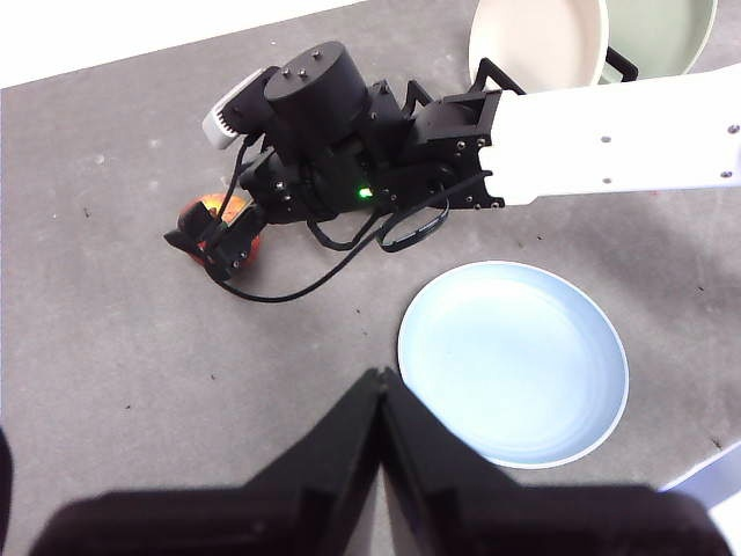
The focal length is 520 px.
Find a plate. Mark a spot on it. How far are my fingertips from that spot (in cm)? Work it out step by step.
Where the fingertips would meet: at (383, 405), depth ≈ 12.3 cm
Plate: at (513, 358), depth ≈ 47.6 cm
Ahead = object depth − fingertip depth = 47.6 − 12.3 = 35.3 cm
Right of the fingertips ≈ 12.0 cm
Down from the fingertips ≈ 4.3 cm
Total distance = √(ahead² + right² + down²) = √(35.3² + 12.0² + 4.3²) = 37.5 cm
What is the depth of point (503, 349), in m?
0.481
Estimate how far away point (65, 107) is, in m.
0.682
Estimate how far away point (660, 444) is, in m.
0.439
